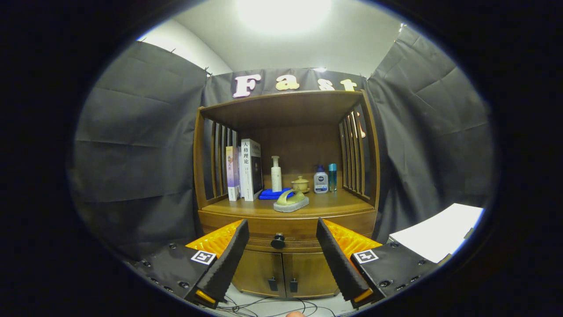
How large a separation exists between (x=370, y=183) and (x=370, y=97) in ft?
4.34

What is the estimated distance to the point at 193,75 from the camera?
0.99m

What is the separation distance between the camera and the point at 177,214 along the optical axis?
70.8 centimetres

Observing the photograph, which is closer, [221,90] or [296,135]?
[296,135]

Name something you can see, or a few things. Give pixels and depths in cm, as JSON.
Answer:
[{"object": "dark round knob", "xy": [277, 241], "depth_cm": 33.2}, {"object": "countertop", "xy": [334, 203], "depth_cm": 42.9}, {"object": "scrub brush", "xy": [291, 201], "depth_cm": 40.3}, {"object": "brown cabinet", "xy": [286, 185], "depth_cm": 71.3}, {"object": "lotion bottle", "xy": [320, 179], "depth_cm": 59.4}]

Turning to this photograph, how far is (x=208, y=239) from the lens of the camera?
0.298ft

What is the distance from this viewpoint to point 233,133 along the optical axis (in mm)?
700

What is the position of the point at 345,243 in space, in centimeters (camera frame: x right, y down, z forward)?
(4.7, 7.0, 8.9)

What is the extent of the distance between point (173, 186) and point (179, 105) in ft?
2.39

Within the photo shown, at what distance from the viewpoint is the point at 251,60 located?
206.1 cm

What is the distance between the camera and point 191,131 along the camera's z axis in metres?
0.92

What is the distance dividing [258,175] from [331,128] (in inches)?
17.75

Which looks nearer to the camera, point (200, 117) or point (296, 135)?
point (200, 117)

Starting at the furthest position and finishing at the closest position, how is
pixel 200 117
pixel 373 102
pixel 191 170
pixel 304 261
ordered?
pixel 373 102
pixel 191 170
pixel 200 117
pixel 304 261

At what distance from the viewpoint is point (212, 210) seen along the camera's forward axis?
0.40 meters

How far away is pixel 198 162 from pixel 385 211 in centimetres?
127.6

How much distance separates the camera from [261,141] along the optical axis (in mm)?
740

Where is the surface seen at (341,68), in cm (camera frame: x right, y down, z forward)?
(97.3, -185.5, 175.7)
